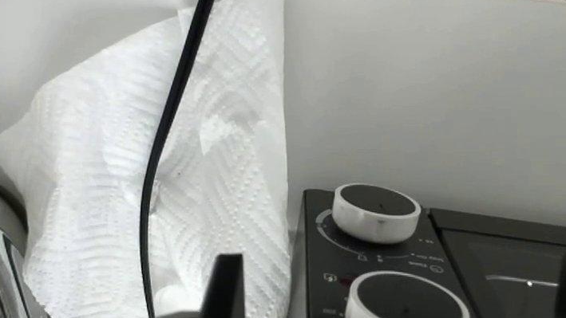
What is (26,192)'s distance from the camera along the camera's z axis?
330mm

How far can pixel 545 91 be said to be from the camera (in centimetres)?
34.5

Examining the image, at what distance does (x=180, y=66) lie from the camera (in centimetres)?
32.4

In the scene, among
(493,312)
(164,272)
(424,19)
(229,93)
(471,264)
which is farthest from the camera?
(164,272)

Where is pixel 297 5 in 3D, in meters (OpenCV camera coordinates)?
(0.008, -0.084, 0.332)

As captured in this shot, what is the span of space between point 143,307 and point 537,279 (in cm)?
23.5

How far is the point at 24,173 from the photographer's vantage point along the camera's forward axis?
12.96 inches

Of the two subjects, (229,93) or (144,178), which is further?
(144,178)

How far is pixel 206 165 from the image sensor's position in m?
0.316

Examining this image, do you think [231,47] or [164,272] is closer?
[231,47]

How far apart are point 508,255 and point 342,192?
3.52 inches

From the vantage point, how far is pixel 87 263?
34.3cm

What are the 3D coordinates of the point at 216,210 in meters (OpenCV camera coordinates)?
(-0.034, 0.026, 0.296)

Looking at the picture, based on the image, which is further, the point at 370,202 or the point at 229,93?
the point at 229,93

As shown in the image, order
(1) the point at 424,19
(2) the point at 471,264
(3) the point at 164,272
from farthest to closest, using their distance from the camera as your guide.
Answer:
(3) the point at 164,272 > (1) the point at 424,19 > (2) the point at 471,264

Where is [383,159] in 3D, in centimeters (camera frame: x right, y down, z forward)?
(6.1, 0.1, 35.6)

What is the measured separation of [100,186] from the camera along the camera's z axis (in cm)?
33.9

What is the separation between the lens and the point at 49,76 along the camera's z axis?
337mm

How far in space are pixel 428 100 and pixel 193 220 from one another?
0.502 ft

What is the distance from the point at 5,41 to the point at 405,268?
24.8 cm

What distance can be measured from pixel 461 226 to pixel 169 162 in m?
0.167

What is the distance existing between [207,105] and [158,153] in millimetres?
44

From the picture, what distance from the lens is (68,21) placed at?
1.082 ft
